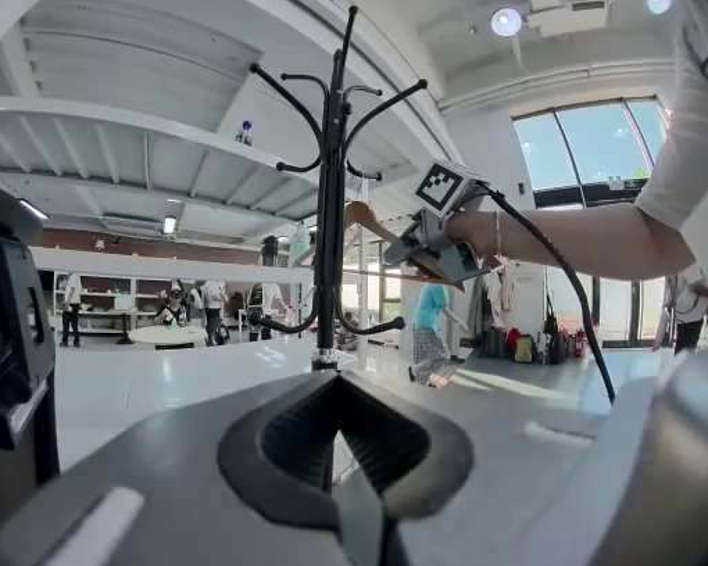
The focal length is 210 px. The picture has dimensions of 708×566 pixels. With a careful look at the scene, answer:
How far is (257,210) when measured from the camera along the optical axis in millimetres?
1140

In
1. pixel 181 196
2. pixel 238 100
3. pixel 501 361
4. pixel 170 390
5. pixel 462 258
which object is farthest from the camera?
pixel 501 361

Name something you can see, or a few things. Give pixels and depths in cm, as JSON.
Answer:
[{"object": "rack", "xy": [331, 187], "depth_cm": 35.3}]

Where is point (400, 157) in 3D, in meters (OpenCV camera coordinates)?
(0.565, -1.443, 2.165)

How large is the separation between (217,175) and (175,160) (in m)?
0.188

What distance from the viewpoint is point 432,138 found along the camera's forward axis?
1.743 meters

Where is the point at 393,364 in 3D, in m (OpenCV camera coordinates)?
(0.712, 1.447, 3.636)

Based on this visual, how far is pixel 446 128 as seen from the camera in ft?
11.199

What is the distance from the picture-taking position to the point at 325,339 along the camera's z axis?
361 millimetres

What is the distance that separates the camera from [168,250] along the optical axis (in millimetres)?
3253

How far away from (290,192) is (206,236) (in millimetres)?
3886

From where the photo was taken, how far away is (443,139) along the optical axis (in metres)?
1.786

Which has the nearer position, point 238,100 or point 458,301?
point 238,100

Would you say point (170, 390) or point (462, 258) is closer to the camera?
point (462, 258)

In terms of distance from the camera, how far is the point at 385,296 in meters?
5.005

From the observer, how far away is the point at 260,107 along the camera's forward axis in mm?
1276

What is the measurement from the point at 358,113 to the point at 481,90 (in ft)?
10.673

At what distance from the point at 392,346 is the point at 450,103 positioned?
495.9 cm
